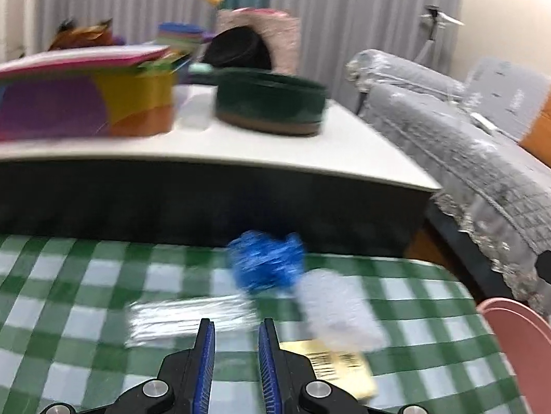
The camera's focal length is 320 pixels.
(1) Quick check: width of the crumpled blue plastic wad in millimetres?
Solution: 70 mm.
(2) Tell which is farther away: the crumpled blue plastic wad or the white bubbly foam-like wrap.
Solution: The crumpled blue plastic wad.
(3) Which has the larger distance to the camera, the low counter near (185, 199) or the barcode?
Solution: The low counter.
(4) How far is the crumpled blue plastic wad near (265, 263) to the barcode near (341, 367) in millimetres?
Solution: 114 mm.
